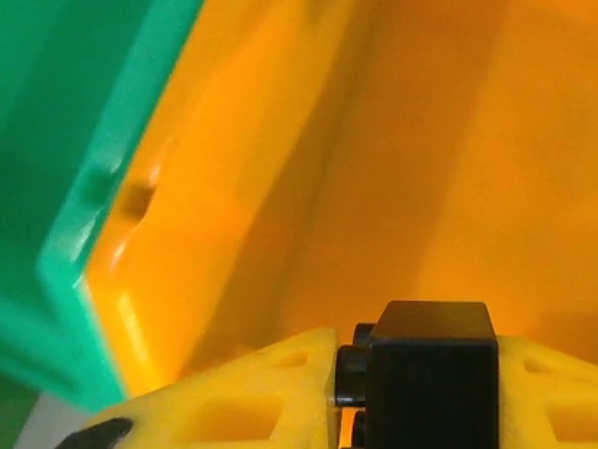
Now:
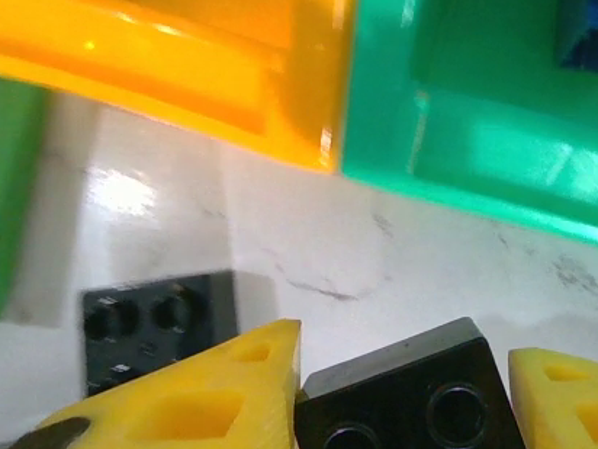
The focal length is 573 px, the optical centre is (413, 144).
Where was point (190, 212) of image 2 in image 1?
out of view
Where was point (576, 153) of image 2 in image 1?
out of view
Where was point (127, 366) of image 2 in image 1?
out of view
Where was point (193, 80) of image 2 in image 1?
out of view
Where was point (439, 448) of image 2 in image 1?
moved
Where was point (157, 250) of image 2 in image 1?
out of view
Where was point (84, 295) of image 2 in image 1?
out of view
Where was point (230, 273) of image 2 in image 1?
out of view
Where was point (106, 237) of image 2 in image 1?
out of view
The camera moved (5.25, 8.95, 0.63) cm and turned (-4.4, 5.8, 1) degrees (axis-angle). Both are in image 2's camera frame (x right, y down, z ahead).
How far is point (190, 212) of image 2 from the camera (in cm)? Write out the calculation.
Match in image 1: out of view, so can't triangulate
Depth by eye ≈ 15.6 cm
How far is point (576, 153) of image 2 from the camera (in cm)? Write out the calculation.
Match in image 1: out of view, so can't triangulate
Depth by eye ≈ 11.0 cm
